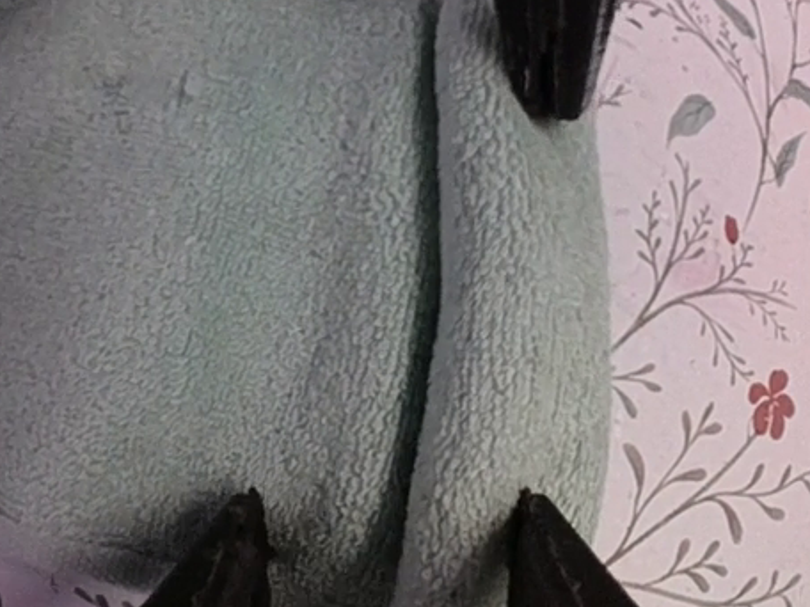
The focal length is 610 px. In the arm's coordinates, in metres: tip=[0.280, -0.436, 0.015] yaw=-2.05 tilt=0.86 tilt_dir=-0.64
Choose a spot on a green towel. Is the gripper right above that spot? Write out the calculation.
Green towel: at (157, 185)
Where the gripper would land: (389, 522)
Offset right in the image ~ -0.044 m
Offset up in the image ~ 0.058 m
Image right, in the arm's axes = (cos(yaw), sin(yaw)) = (cos(-2.05), sin(-2.05)) = (-0.461, -0.887)
Image up, in the arm's axes = (-sin(yaw), cos(yaw)) = (0.887, -0.461)
Move = offset right * image right + offset up * image up = -0.044 * (-0.461, -0.887) + 0.058 * (0.887, -0.461) = (0.072, 0.012) m
Target = tip + move = (0.280, -0.436) + (0.072, 0.012) = (0.352, -0.424) m
Length of the move = sqrt(0.072**2 + 0.012**2) = 0.073 m
Lined up (within 0.02 m)? 0.073 >= 0.02, so no
